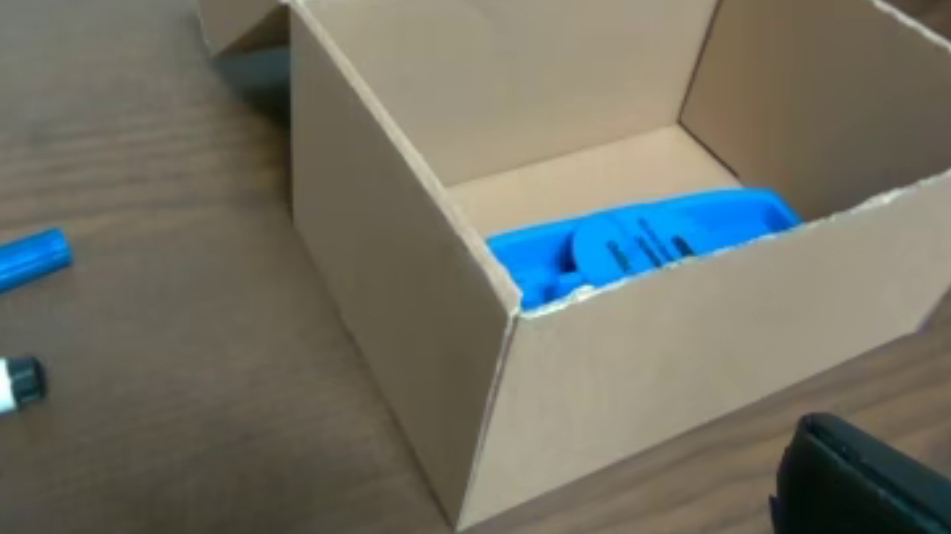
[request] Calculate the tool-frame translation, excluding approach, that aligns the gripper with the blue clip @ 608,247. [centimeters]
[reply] right 7.9 centimeters and down 8.2 centimeters
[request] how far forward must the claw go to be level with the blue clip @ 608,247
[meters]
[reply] 0.176 meters
